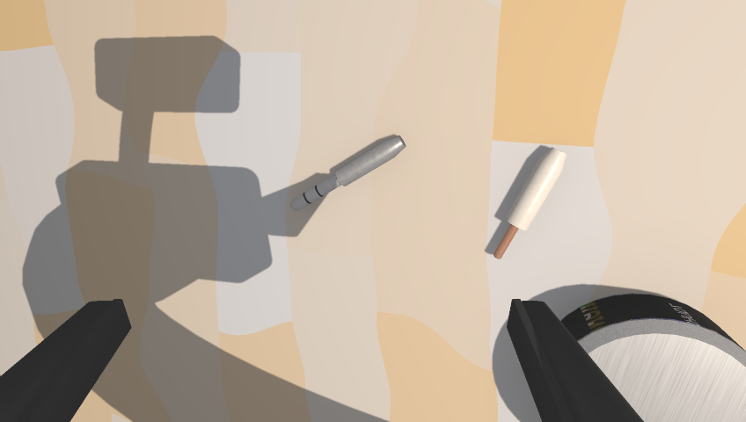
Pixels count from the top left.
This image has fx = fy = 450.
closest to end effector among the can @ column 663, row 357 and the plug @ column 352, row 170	The plug
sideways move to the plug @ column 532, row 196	Right: 8 cm
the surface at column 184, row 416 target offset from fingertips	Left: 11 cm, then down: 19 cm, then forward: 12 cm
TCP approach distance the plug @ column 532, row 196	11 cm
